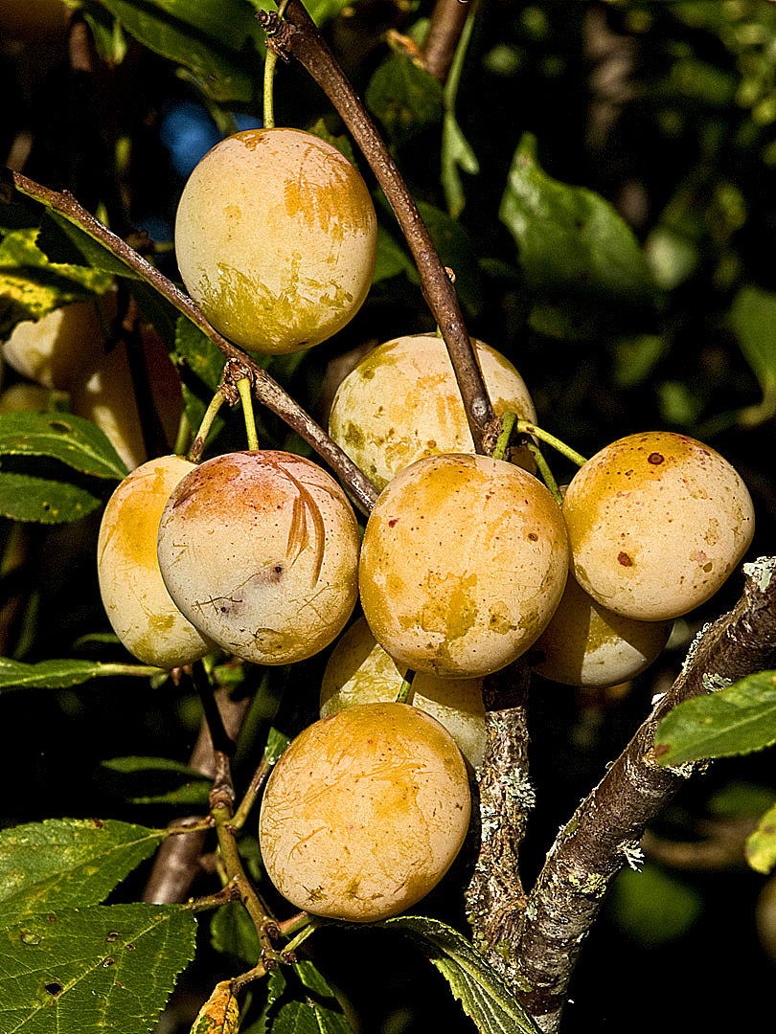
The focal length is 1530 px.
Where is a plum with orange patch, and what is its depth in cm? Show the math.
Pixel: (261, 553)
Edge pixels: (214, 458), (310, 655)
Apparent span = √((310 - 214)² + (655 - 458)²) = 219 px
Actual span ≈ 2.7 cm
Depth = focal length · actual span / apparent span = 1530 · 2.7 / 219 = 18.9 cm
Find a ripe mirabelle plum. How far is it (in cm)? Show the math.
Pixel: (276, 240)
Edge pixels: (263, 130), (288, 349)
Apparent span = √((288 - 263)² + (349 - 130)²) = 220 px
Actual span ≈ 2.9 cm
Depth = focal length · actual span / apparent span = 1530 · 2.9 / 220 = 20.2 cm
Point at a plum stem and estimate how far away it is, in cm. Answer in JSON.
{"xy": [248, 412], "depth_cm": 20.2}
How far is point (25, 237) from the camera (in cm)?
25.8
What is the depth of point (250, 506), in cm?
18.9
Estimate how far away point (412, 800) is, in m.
0.186
